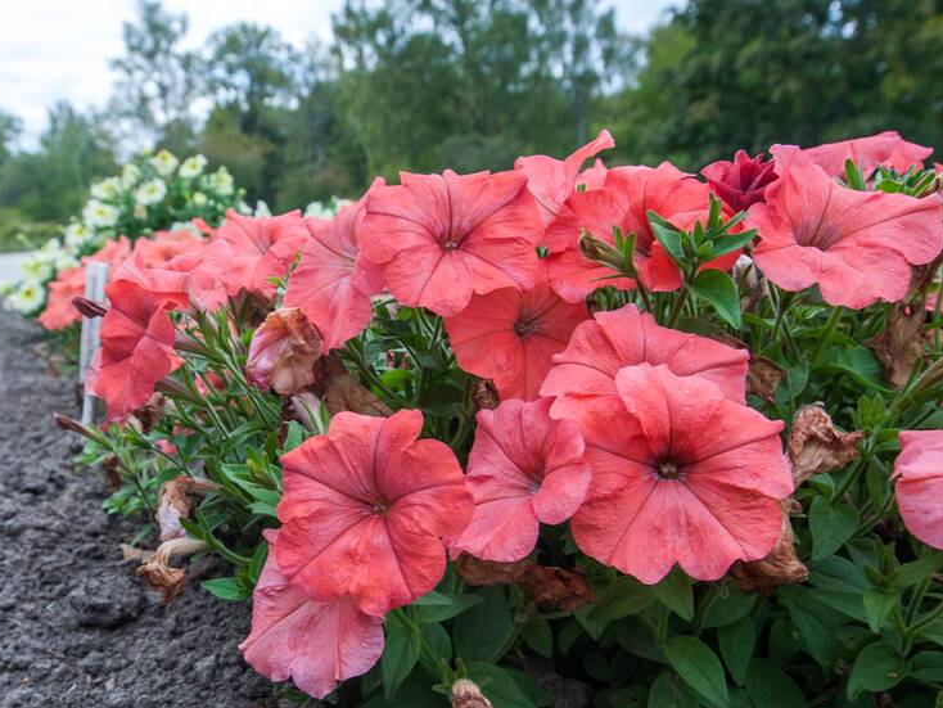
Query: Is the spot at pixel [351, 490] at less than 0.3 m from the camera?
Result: nope
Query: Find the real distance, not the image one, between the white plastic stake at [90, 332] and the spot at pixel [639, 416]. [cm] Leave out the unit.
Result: 85.9
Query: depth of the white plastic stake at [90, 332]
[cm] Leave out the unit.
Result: 128.9
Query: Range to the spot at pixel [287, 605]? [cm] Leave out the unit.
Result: 62.6
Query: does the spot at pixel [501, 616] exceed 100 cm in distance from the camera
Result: nope
